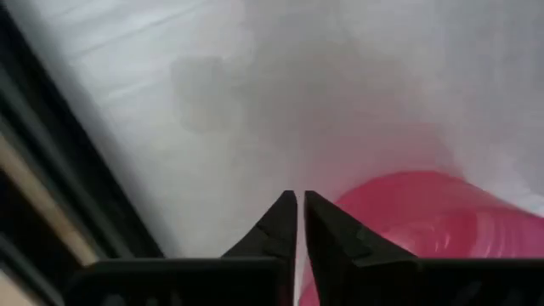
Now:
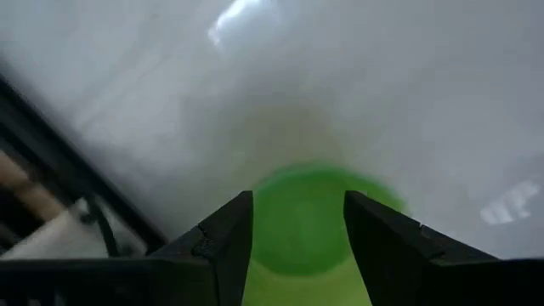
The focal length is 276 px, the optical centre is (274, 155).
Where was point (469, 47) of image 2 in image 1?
out of view
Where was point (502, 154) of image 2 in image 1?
out of view
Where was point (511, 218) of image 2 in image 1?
out of view
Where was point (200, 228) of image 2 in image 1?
on the gripper
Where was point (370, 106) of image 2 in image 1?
out of view
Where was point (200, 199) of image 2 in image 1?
out of view
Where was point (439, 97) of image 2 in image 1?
out of view
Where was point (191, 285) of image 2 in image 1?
on the gripper
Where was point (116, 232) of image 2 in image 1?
out of view
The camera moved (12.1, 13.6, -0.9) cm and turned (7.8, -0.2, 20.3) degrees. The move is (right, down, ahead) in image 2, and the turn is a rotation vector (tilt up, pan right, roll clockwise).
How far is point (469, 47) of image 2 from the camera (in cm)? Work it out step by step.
Match in image 1: out of view, so can't triangulate
Depth ~ 19.3 cm
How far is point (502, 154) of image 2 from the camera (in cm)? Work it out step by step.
Match in image 1: out of view, so can't triangulate
Depth ~ 22.1 cm
